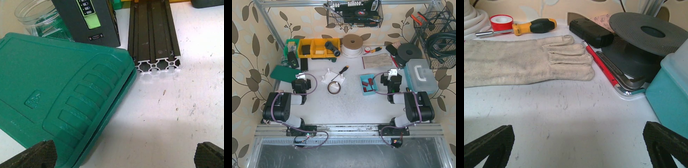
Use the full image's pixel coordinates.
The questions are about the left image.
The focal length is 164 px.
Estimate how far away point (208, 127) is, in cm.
14.1
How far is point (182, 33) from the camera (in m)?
0.22
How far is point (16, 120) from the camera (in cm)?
14.1
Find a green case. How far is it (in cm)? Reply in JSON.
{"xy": [51, 100], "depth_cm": 14.3}
